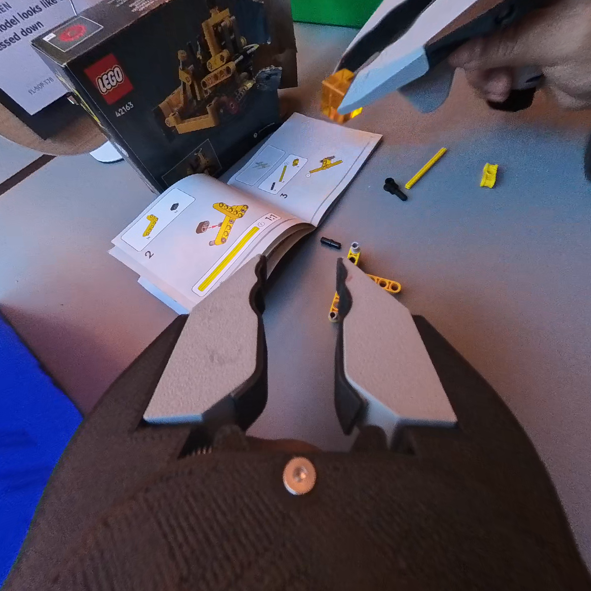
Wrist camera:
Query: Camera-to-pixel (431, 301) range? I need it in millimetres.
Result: 184 millimeters
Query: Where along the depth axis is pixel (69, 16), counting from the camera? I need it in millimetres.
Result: 195 millimeters
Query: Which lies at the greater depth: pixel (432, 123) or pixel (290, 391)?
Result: pixel (432, 123)
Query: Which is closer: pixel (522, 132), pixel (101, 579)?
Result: pixel (101, 579)
